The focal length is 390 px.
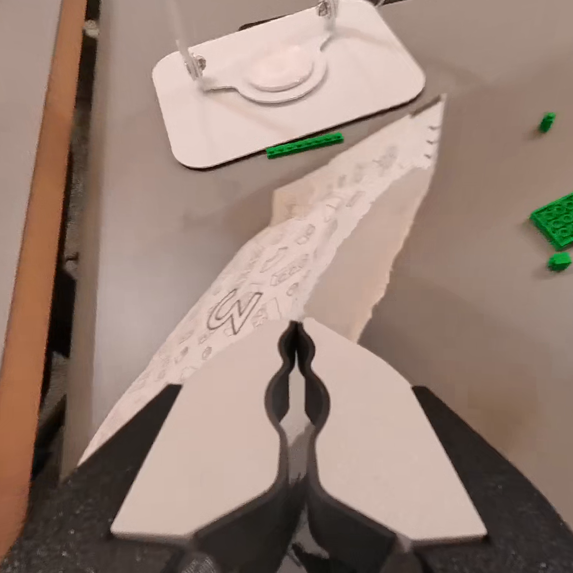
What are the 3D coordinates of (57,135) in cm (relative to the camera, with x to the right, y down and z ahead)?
(-18.5, -11.8, 35.2)

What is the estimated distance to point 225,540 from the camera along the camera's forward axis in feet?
0.197

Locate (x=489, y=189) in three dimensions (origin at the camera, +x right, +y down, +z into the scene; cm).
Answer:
(15.2, -6.9, 30.4)

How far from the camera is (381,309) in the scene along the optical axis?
0.263 m

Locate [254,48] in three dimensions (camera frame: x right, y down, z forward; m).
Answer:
(-0.029, -0.223, 0.425)

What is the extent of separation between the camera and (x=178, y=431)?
7.9 cm

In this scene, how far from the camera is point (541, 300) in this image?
25.0 cm

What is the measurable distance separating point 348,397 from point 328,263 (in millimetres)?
89

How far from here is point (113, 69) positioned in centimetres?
44.9

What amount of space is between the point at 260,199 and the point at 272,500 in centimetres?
28.4

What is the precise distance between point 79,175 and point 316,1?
0.303m

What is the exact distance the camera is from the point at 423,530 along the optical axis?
58 mm

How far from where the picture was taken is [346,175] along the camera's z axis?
212mm

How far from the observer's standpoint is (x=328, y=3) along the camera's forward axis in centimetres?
40.4

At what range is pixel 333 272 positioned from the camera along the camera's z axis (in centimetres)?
16.9
